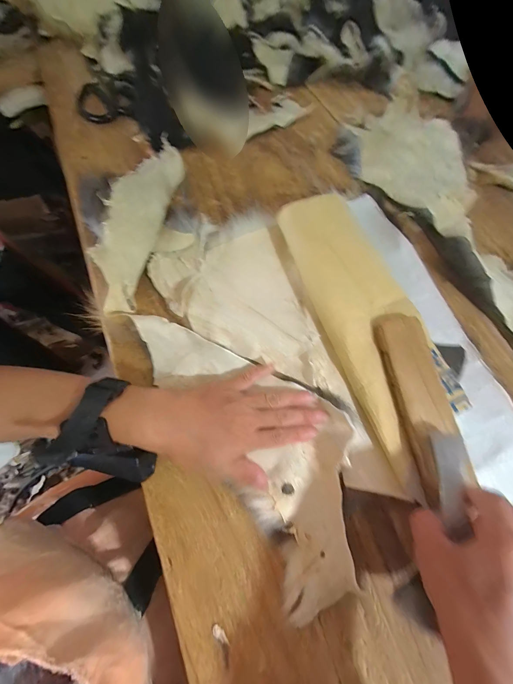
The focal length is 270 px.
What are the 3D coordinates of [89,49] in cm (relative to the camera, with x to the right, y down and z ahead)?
(-29.0, -50.6, 46.7)

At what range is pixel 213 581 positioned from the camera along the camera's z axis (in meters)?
0.238

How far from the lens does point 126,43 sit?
1.310ft

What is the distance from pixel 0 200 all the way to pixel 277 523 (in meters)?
1.528

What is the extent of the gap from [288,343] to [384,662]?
0.916 feet

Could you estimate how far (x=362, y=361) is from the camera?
0.894ft

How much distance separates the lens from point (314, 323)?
0.298 metres

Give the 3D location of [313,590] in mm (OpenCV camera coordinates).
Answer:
(48, 211, 229)

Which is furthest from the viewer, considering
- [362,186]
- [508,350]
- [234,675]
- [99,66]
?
[99,66]

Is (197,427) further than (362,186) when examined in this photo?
No

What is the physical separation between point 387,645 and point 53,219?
5.331 ft

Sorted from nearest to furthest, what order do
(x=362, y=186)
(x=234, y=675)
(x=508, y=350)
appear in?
(x=234, y=675), (x=508, y=350), (x=362, y=186)

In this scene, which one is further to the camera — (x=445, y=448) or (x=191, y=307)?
(x=191, y=307)

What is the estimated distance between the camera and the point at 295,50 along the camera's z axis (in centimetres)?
46.9

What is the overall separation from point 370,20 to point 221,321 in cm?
59.1

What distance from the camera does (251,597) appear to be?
0.233 meters

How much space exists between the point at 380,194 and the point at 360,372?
10.45 inches

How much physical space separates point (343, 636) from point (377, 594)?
0.144 feet

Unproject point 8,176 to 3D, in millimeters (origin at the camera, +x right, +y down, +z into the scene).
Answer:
(-967, -646, 1051)

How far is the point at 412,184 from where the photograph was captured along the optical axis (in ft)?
1.224

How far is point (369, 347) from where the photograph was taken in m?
0.281

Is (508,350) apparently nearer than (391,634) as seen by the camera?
No

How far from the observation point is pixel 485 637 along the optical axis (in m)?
0.149
